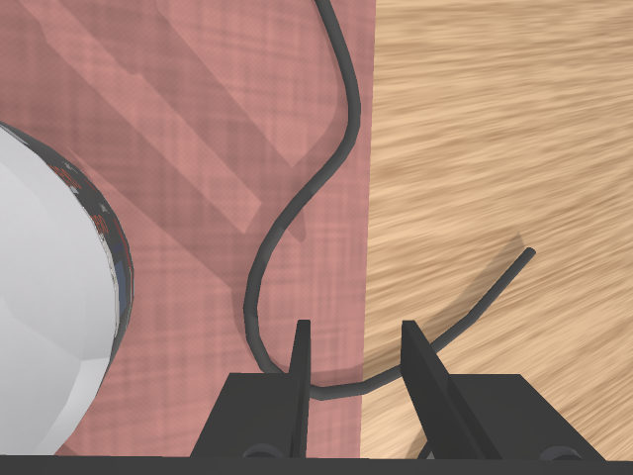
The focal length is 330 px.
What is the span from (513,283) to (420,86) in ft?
0.319

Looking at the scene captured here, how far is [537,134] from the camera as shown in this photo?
0.495 ft

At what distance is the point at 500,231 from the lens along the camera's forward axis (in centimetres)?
14.8

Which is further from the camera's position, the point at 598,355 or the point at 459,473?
the point at 598,355

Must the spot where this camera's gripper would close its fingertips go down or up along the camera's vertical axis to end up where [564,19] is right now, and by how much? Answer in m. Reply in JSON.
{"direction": "up", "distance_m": 0.132}

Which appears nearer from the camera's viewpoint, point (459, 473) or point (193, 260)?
point (459, 473)

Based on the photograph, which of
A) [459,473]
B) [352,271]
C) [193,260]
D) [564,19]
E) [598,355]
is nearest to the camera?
[459,473]

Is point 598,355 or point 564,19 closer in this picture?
point 564,19

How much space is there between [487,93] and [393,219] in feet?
0.223

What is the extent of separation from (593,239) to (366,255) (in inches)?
5.26

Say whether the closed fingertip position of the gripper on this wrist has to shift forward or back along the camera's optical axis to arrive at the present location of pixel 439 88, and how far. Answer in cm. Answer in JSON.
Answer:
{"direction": "forward", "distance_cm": 2.7}

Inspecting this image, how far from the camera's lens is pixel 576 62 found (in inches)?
6.15

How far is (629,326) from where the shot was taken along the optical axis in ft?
0.625

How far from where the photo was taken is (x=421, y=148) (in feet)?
0.424

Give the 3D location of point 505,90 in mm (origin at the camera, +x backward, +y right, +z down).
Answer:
(-142, 80, -62)

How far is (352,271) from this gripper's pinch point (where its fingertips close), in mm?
28

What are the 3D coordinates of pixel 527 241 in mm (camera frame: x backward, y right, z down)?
(-155, 98, 2)

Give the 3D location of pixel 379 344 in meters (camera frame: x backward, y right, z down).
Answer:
(-0.130, 0.024, 0.042)

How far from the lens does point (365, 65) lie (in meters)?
0.117

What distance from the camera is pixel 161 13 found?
93mm

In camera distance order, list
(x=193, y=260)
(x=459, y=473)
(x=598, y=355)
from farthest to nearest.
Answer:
(x=598, y=355)
(x=193, y=260)
(x=459, y=473)

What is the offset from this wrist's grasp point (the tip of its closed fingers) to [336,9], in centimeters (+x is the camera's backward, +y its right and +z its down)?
(-0.8, -0.5, -10.9)

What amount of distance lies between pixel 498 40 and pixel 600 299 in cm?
14.3

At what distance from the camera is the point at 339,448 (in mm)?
127

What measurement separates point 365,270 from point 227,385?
0.236 ft

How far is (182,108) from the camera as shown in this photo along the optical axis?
0.319 ft
